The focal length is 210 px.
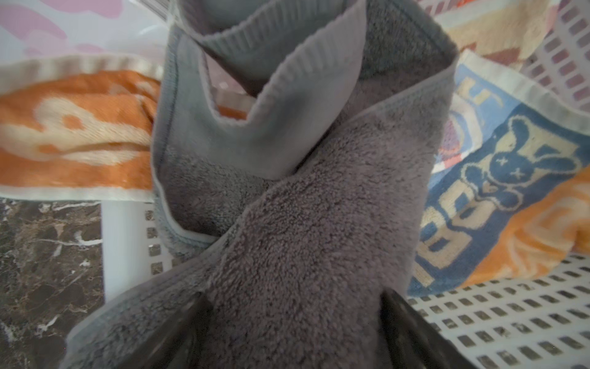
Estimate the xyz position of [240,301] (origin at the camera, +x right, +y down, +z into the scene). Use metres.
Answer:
(-0.021, 0.043, 0.081)

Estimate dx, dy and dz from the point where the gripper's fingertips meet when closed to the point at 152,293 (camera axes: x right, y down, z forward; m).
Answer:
(-0.072, 0.002, 0.013)

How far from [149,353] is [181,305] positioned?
0.045 m

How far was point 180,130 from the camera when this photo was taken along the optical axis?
0.133 metres

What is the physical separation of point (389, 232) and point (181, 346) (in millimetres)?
91

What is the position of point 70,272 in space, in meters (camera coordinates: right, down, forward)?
(-0.253, 0.093, 0.233)

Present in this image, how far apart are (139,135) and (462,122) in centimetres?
23.1

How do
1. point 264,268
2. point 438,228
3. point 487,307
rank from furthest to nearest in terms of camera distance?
1. point 438,228
2. point 487,307
3. point 264,268

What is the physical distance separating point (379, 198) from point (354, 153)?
26 millimetres

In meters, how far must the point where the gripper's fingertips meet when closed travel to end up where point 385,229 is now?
0.053

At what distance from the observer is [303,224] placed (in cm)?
9.3

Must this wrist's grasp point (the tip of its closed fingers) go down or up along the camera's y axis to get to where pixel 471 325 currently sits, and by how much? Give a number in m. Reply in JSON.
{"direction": "down", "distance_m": 0.029}

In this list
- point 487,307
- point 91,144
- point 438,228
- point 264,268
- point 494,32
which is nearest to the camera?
point 264,268

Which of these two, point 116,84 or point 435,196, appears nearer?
point 116,84

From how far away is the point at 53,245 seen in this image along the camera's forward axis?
243mm

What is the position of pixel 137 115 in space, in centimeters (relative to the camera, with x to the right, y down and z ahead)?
(-9.4, -3.9, 12.4)

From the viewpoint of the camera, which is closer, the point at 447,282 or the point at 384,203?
the point at 384,203

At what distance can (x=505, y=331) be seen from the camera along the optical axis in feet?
0.375

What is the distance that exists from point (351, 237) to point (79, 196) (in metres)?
0.138

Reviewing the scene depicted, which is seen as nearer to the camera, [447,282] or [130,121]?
[130,121]

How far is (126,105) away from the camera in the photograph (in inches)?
4.76

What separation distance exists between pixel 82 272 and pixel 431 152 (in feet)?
1.170

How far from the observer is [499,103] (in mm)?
184

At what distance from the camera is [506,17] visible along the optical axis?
6.84 inches

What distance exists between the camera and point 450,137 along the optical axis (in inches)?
6.36

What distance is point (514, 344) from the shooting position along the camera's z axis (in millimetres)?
108

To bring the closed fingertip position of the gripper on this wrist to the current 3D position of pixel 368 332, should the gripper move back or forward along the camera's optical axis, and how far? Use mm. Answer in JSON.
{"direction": "back", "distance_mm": 17}
